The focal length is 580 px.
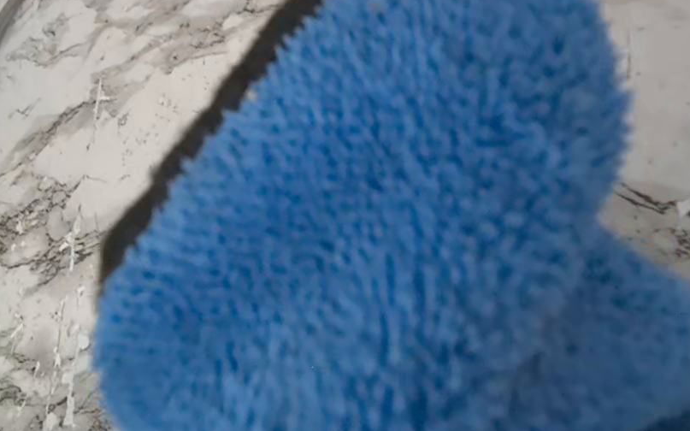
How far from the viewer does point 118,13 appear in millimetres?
382

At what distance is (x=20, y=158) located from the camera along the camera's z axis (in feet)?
1.277

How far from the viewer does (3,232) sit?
0.375 m

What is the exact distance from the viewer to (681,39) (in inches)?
8.41

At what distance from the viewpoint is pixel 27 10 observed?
0.439m

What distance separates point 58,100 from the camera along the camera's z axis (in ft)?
1.272

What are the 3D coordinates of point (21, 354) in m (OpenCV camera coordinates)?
(-0.186, 0.072, 0.337)

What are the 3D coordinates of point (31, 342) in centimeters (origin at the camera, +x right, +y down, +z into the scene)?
(-18.0, 6.5, 33.6)

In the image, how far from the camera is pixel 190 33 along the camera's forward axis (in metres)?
0.341

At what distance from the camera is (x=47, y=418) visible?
0.314 m

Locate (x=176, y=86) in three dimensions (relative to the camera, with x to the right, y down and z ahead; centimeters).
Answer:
(-10.1, -7.3, 33.5)

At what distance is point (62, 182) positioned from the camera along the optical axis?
361 mm
